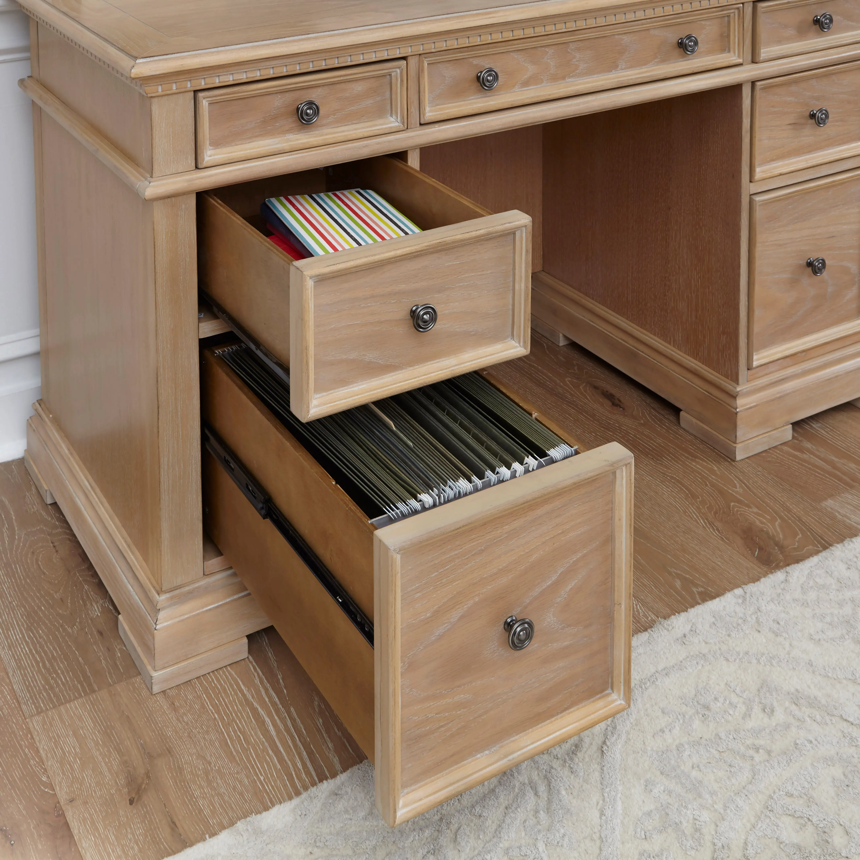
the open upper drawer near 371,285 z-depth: 1.97 m
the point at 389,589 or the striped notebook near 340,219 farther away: the striped notebook near 340,219
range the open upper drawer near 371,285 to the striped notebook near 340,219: 0.30 m
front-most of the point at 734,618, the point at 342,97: the point at 342,97
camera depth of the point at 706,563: 2.67 m
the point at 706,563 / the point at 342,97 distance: 1.02 m
